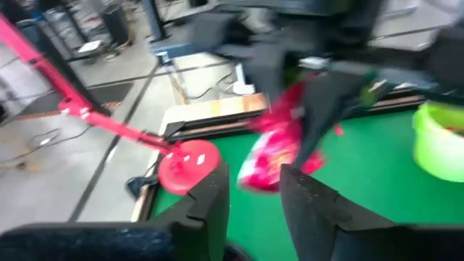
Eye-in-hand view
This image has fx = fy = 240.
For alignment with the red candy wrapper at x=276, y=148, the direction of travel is right.
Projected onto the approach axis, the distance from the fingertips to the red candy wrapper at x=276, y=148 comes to 4 cm.
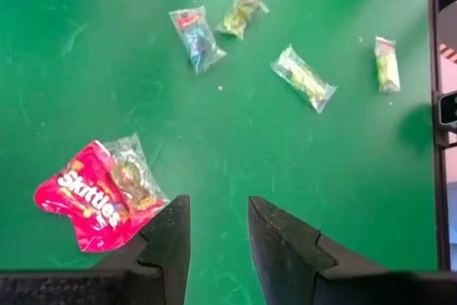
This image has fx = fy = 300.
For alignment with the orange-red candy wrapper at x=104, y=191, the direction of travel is left.
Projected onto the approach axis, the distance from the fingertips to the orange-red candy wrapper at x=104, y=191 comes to 11 cm.
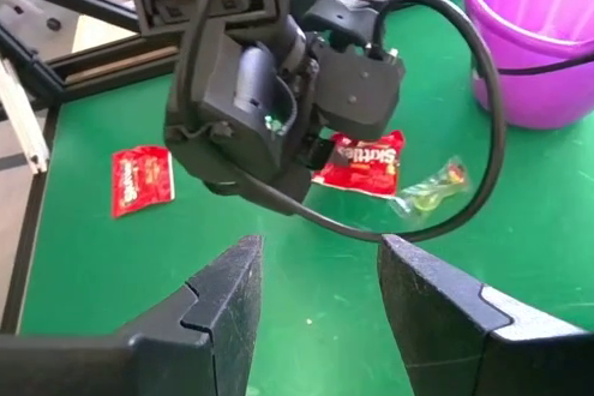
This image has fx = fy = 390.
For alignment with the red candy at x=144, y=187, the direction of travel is left.
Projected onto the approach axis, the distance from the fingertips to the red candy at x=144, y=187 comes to 31 cm.
